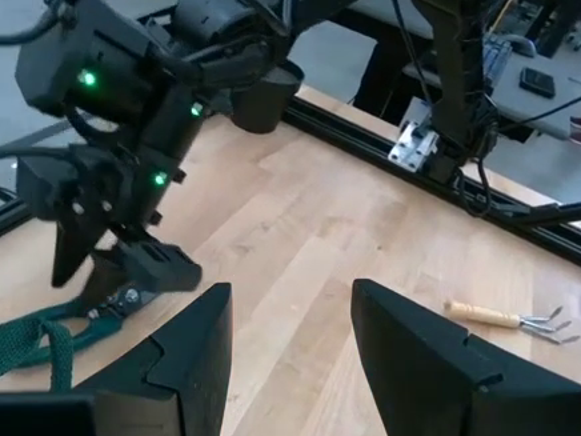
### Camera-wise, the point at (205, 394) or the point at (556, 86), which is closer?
the point at (205, 394)

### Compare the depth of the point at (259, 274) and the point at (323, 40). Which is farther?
the point at (323, 40)

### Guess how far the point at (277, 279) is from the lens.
48.7 centimetres

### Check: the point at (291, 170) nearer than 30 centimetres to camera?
no

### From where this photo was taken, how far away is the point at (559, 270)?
65.9 centimetres

